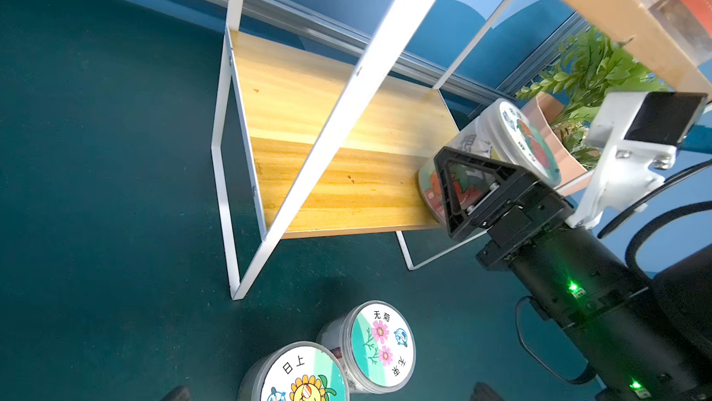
Query: The sunflower lid seen at <304, 393>: how do the jaws need to move on all three axes to get there? Reply in plain English.
Result: The hand-frame displacement from the fingertips to the sunflower lid seen at <304, 393> is 0.022 m to the left, 0.126 m down and 0.081 m forward.
